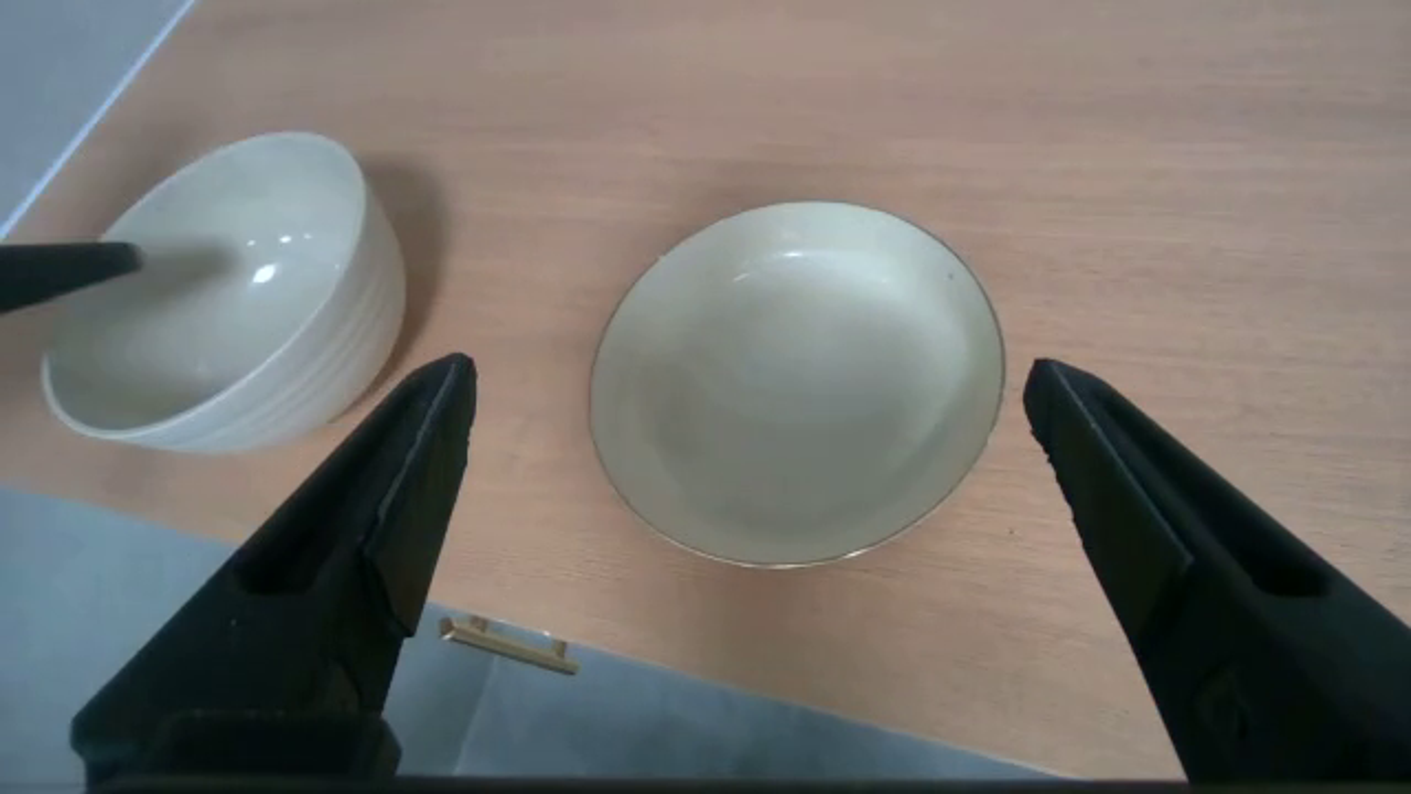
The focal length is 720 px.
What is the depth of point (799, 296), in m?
0.301
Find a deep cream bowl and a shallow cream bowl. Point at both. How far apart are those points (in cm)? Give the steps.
Deep cream bowl: at (221, 298), depth ≈ 34.3 cm
Shallow cream bowl: at (796, 387), depth ≈ 28.2 cm
Offset in the image plane ≈ 27.1 cm
Depth offset = 34.3 - 28.2 = 6.1 cm
Straight-line distance = √(offset in the image plane² + depth offset²) = √(27.1² + 6.1²) = 27.8 cm
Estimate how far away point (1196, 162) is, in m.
0.296
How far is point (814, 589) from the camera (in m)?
0.239
